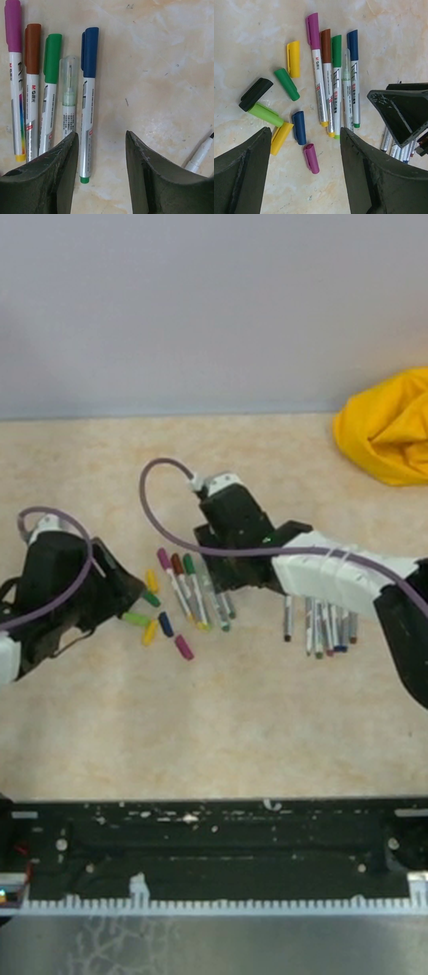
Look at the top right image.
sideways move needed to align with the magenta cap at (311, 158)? It's 0.01 m to the right.
